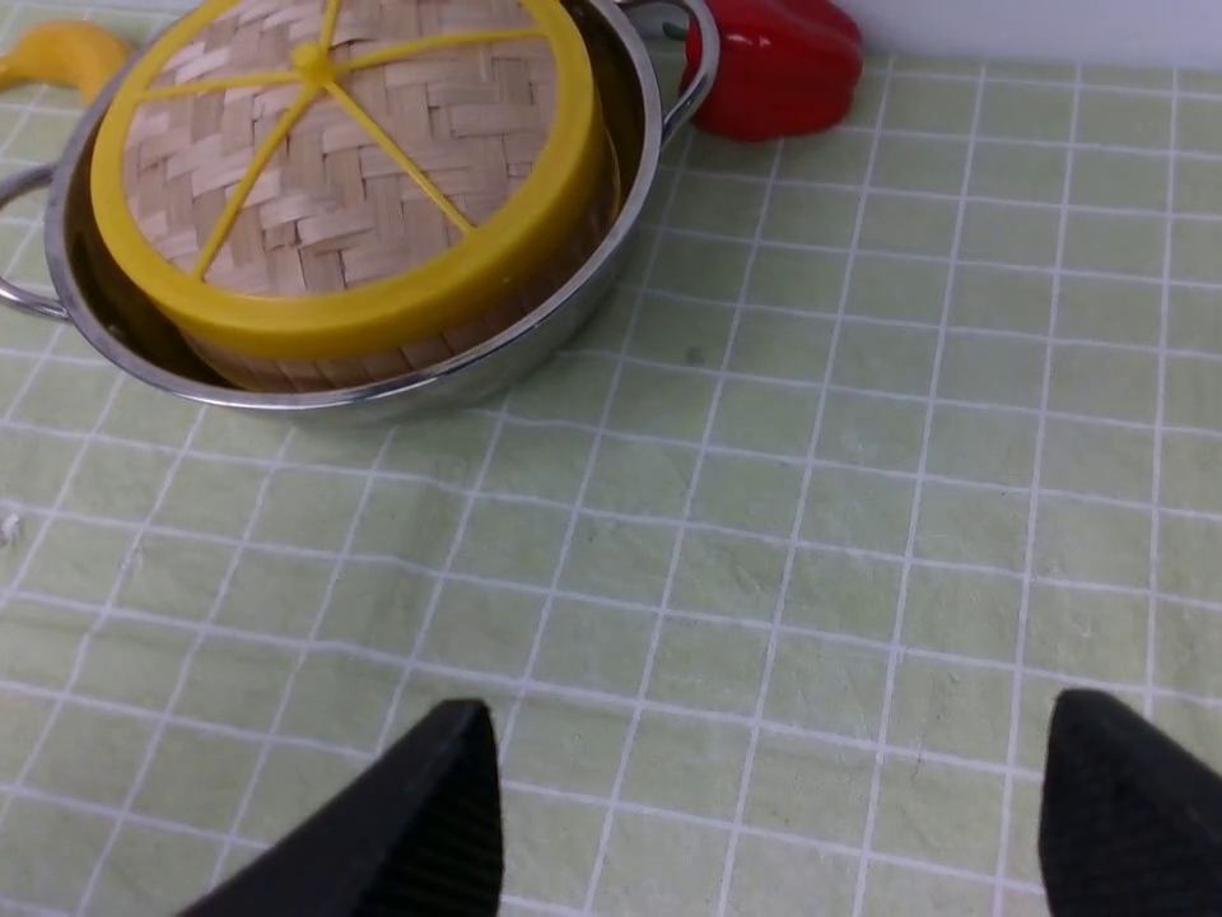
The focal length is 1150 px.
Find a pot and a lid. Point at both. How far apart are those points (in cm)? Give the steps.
Pot: at (99, 301), depth ≈ 48.6 cm
Lid: at (349, 161), depth ≈ 46.4 cm
Difference in the image plane ≈ 12.3 cm
Depth difference = 48.6 − 46.4 = 2.2 cm
Distance = √(difference in the image plane² + depth difference²) = √(12.3² + 2.2²) = 12.5 cm
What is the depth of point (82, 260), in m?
0.49
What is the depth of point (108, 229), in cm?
47.6
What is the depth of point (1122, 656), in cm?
44.3
